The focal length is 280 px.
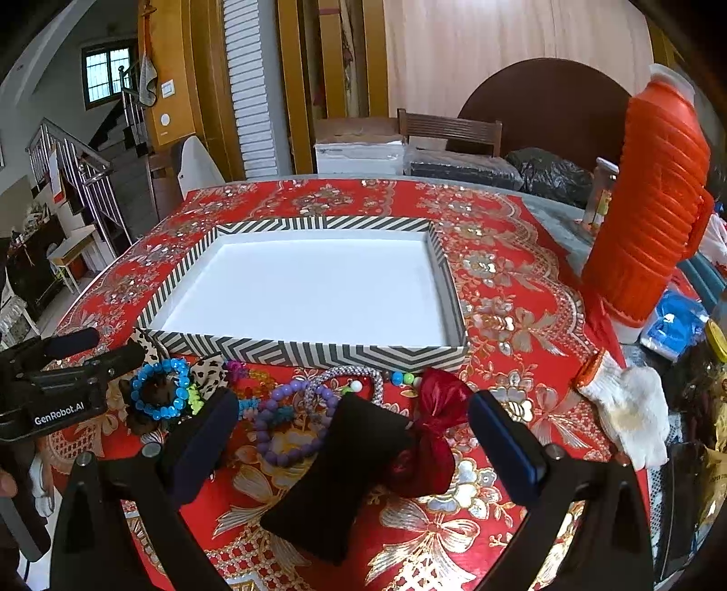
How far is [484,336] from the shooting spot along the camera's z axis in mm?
252

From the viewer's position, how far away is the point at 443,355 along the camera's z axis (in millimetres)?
204

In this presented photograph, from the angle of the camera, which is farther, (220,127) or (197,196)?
(220,127)

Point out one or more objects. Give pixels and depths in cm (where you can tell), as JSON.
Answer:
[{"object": "red bow", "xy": [431, 432], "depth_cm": 15.8}, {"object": "tall orange thermos", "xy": [649, 205]}, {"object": "jar", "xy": [600, 201]}, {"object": "blue bead bracelet", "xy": [160, 393]}, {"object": "white glove", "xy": [627, 409]}, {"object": "black velvet bow", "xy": [338, 473], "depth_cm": 14.6}]

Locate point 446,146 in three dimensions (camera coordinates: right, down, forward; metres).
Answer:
(0.425, -0.731, 1.024)

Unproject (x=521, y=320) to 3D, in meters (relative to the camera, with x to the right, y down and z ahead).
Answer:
(0.186, 0.010, 0.263)

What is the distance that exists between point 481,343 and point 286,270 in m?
0.244

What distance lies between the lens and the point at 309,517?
12.8cm

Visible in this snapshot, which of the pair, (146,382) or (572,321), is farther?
(572,321)

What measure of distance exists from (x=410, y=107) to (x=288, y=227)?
3.268ft

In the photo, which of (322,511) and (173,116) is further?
(173,116)

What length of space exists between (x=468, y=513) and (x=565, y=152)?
1.311 m

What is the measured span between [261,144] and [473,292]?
1.217 metres

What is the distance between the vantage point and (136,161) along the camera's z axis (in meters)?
2.279

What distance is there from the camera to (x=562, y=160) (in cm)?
60.8

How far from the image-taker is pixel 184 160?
3.209ft

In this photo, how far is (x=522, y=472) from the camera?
6.0cm

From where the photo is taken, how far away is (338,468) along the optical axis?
0.482 ft
